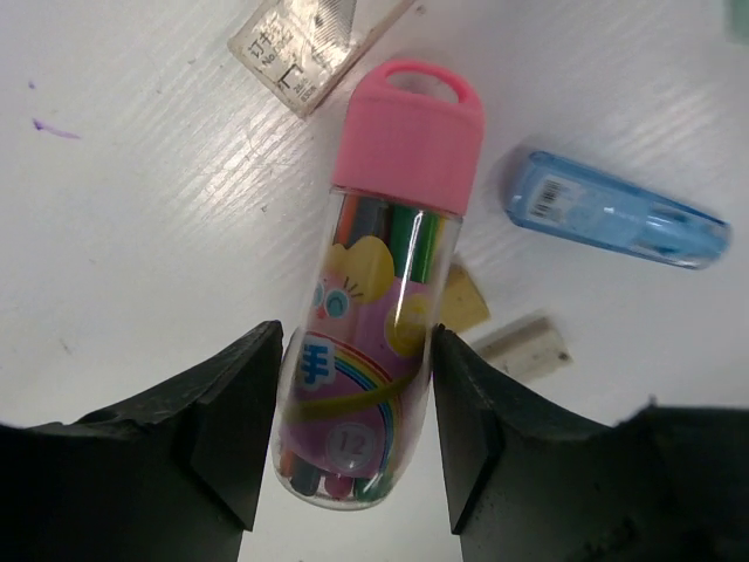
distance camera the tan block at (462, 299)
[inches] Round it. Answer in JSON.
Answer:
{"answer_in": 7}
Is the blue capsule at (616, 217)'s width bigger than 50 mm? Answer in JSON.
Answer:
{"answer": false}
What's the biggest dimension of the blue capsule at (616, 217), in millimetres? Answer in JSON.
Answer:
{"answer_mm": 87}
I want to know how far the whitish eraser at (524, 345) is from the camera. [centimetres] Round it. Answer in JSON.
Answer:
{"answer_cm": 19}
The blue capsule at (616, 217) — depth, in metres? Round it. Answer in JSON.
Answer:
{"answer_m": 0.16}
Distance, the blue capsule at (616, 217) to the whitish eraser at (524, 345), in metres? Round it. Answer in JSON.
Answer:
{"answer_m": 0.06}
